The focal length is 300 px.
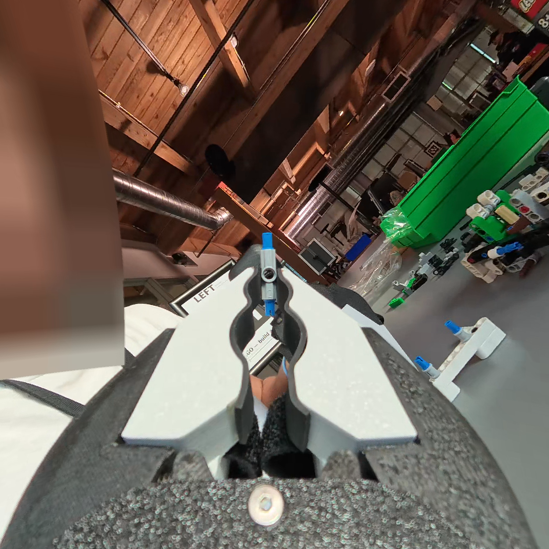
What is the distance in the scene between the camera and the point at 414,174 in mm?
4942

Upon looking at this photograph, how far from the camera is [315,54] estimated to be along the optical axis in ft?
13.551

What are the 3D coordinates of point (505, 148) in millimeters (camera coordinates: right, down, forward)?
(401, -213, 545)

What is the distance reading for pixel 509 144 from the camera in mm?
544

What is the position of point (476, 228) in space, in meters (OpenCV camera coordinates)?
(0.165, -0.035, 0.250)

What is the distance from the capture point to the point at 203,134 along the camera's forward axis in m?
4.230

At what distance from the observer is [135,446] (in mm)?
59

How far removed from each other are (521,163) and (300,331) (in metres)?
0.613

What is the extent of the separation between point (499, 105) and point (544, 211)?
461 millimetres

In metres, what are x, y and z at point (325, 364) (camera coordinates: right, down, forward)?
(0.014, 0.026, 0.080)

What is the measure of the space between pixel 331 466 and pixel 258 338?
0.794 metres

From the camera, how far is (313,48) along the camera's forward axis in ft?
13.506

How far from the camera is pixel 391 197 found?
5027mm

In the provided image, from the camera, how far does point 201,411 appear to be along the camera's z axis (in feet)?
0.217

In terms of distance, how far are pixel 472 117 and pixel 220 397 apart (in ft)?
18.636

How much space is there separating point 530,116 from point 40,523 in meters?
0.749

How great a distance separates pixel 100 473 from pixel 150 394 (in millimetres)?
19

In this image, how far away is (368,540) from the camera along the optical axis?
4.2 cm
